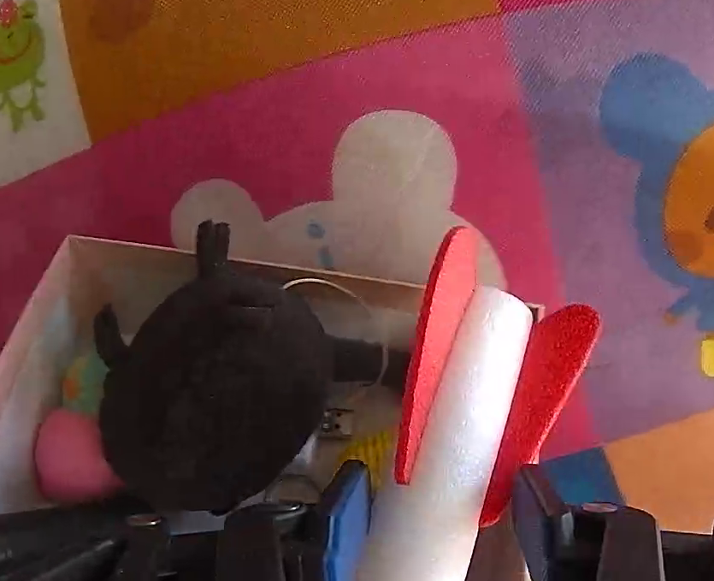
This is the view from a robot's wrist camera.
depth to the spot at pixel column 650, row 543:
75 millimetres
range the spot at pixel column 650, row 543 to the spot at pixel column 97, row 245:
234 millimetres
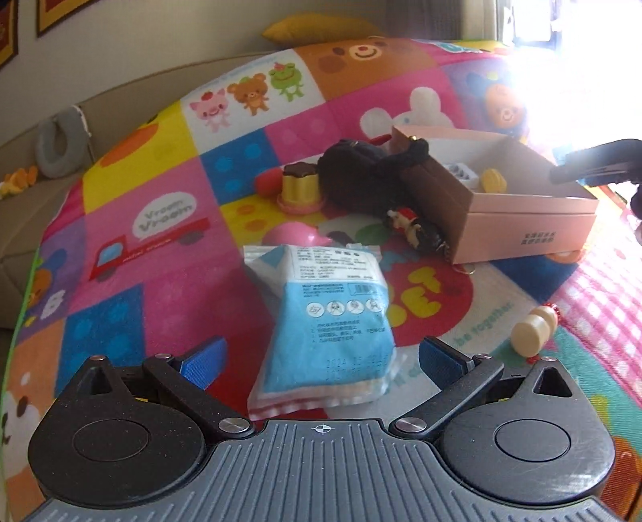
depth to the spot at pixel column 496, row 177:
327 millimetres
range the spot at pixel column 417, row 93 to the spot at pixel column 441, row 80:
54 millimetres
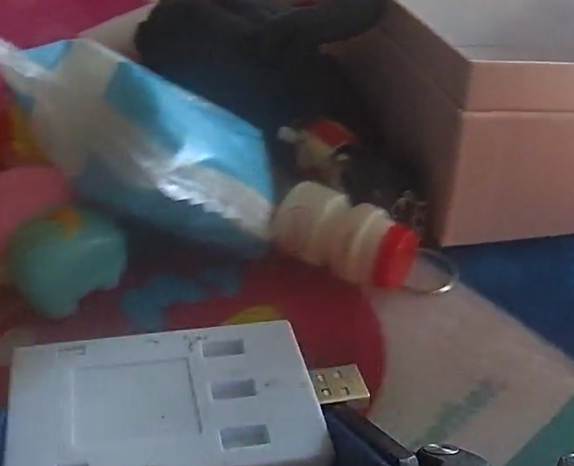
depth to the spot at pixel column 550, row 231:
234 millimetres
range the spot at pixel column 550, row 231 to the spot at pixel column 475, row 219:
36 millimetres
